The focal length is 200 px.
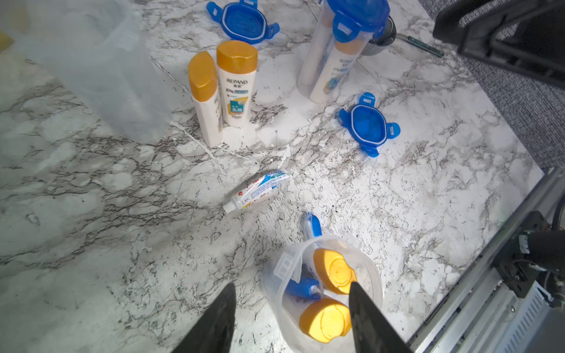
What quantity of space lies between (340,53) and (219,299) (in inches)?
11.41

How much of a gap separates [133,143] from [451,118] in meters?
0.610

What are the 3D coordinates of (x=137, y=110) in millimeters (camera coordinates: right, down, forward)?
(-157, -68, 205)

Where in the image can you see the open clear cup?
(286,264)

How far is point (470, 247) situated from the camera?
1.180 feet

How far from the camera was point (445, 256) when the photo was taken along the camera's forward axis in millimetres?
338

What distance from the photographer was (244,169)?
282 millimetres

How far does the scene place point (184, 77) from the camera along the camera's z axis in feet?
0.967

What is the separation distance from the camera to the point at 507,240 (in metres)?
0.380

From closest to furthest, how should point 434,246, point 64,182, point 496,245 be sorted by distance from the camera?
point 64,182, point 434,246, point 496,245

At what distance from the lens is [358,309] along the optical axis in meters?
0.079

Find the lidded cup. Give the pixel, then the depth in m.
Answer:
(305, 79), 0.324 m

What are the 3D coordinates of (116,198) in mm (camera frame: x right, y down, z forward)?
(-199, 21, 228)

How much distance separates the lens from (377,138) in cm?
36.5

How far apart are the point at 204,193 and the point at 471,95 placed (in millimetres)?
665

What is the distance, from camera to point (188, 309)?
21.8 centimetres

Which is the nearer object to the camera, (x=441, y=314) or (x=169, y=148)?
(x=169, y=148)

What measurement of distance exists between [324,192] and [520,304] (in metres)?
0.404

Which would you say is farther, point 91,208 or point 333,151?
point 333,151

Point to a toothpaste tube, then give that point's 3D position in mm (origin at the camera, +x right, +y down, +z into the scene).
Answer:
(257, 191), at (-42, 15, 267)
